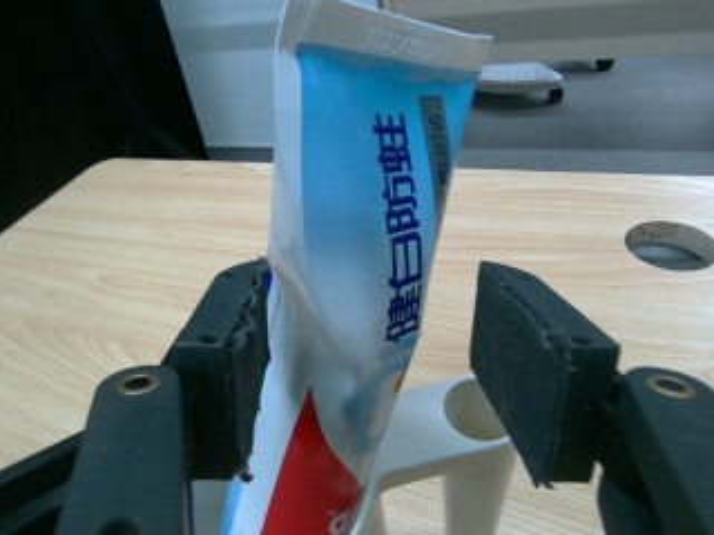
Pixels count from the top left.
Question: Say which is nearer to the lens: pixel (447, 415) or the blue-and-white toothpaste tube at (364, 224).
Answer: The blue-and-white toothpaste tube at (364, 224), by the look of it.

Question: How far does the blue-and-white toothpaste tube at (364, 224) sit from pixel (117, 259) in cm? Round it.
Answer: About 36 centimetres.

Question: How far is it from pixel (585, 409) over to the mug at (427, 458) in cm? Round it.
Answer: It comes to 6 centimetres.

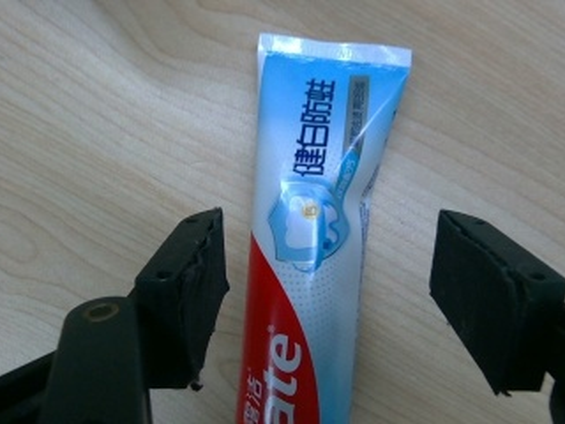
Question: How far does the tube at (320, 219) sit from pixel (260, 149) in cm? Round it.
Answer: About 3 centimetres.

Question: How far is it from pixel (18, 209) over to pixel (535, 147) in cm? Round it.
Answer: It comes to 21 centimetres.

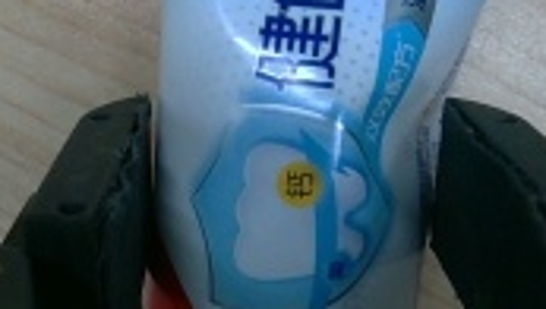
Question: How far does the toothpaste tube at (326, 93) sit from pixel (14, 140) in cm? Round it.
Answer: About 6 centimetres.

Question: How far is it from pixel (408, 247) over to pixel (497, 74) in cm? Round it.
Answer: It comes to 4 centimetres.

